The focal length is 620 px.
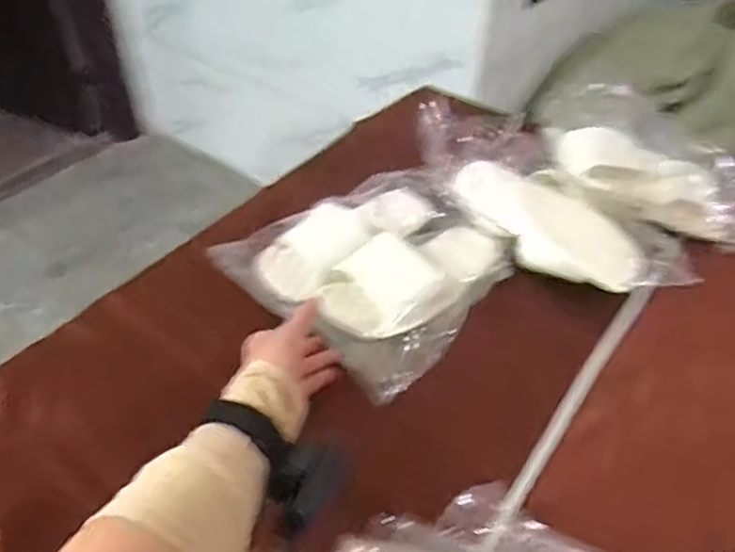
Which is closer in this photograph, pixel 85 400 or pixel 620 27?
pixel 85 400

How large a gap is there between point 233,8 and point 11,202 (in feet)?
3.321

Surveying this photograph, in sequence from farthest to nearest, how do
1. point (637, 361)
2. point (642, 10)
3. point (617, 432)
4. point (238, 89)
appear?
1. point (238, 89)
2. point (642, 10)
3. point (637, 361)
4. point (617, 432)

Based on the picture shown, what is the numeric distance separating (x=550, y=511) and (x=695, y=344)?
0.936 feet

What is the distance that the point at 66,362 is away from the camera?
61.3cm

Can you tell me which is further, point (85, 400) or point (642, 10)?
point (642, 10)

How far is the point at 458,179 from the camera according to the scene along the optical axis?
0.749 m

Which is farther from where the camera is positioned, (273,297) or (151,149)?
(151,149)

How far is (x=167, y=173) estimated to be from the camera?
1.954 meters

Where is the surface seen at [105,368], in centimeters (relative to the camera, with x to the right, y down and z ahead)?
(-26.1, 9.3, 61.7)

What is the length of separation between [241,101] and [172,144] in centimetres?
54.4

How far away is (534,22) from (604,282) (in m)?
1.004

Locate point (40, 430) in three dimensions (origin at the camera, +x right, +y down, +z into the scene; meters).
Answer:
(-0.301, 0.142, 0.569)

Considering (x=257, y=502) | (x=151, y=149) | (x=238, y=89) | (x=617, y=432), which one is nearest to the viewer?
(x=257, y=502)

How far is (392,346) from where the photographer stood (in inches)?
22.59

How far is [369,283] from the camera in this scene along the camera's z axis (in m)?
0.647

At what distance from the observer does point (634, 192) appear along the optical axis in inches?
28.68

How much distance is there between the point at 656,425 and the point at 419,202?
36.3 cm

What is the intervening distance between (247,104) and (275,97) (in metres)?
0.112

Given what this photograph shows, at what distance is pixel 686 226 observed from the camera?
0.711 meters

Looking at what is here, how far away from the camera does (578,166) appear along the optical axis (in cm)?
78.3

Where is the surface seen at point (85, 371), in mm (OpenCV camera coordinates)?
(-280, 95, 612)

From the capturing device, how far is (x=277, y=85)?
2458mm
